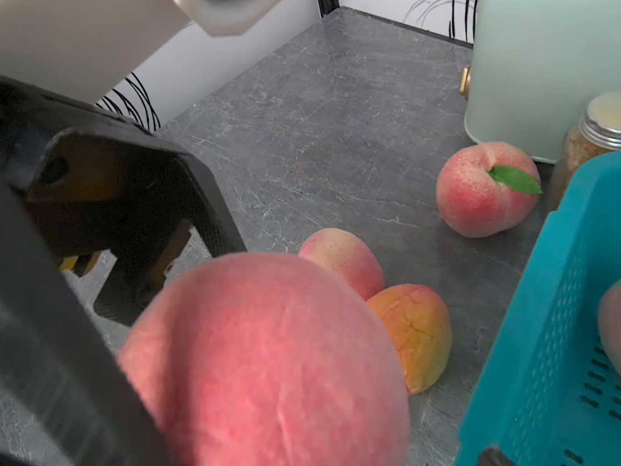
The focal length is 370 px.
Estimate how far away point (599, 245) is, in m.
0.254
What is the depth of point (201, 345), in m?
0.068
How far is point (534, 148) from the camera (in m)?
0.344
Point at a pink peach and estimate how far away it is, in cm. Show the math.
Pixel: (481, 208)
Edge pixels: (473, 146), (501, 230)
Span in pixels = √((501 − 473)² + (230 − 146)²) = 89 px
True span ≈ 6.9 cm
Distance from the camera = focal length × true span / span in pixels = 370 × 6.9 / 89 = 28.7 cm
